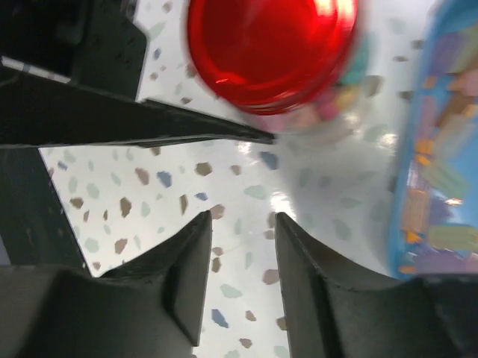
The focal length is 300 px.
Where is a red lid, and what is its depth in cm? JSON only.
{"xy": [266, 55], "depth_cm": 9.8}
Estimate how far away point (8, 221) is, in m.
0.356
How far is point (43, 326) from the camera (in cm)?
3.2
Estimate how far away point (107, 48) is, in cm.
12.3
